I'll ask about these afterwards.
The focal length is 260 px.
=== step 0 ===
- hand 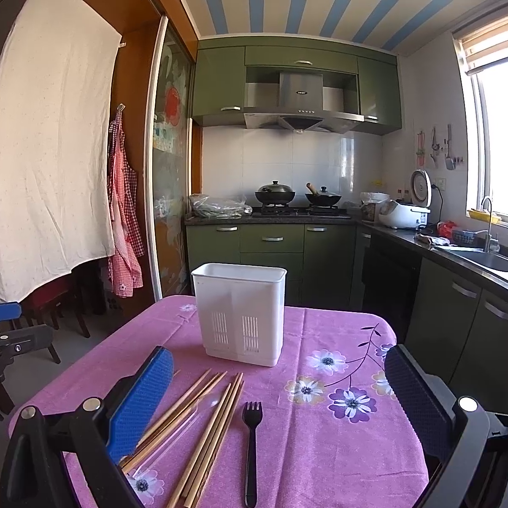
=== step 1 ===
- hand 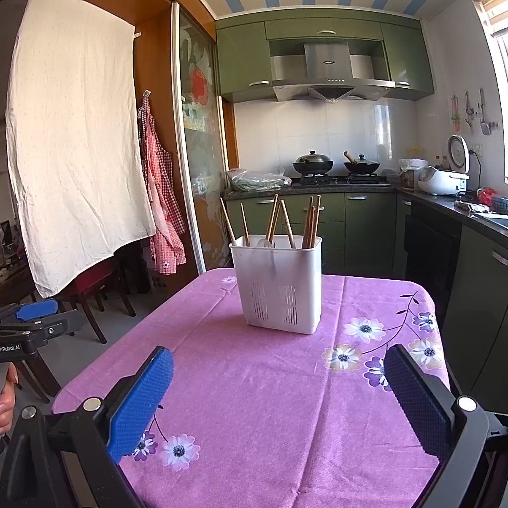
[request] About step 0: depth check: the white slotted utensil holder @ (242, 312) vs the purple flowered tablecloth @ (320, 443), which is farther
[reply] Probably the white slotted utensil holder.
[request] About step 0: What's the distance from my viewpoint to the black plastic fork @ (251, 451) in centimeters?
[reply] Roughly 26.0 centimetres from the viewpoint.
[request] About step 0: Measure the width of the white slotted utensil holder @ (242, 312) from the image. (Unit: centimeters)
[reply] Around 14.2 centimetres across.
